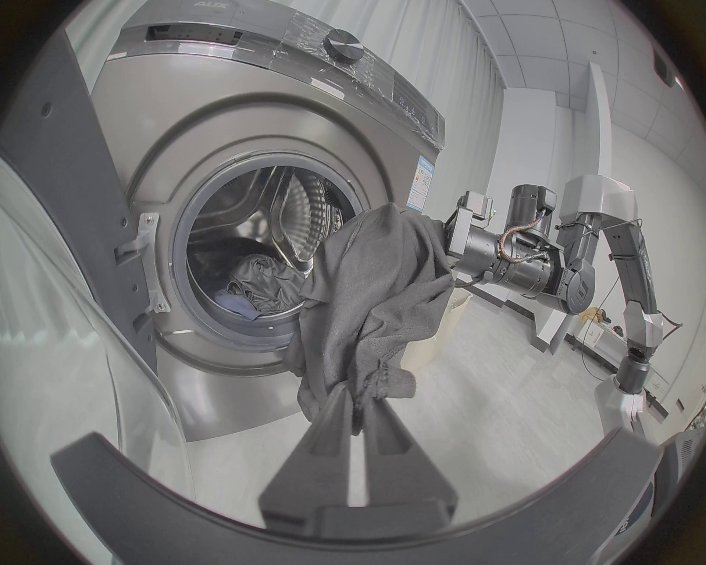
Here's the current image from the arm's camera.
far object the drum at pixel (249,287) vs the surface at (243,333):
The drum at pixel (249,287).
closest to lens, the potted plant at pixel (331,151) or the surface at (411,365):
Not visible.
distance between the surface at (470,197) and the surface at (186,272):
36.1 cm.
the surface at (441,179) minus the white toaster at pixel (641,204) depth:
Not visible.
the surface at (274,388) z distance from camera:
38.2 cm.
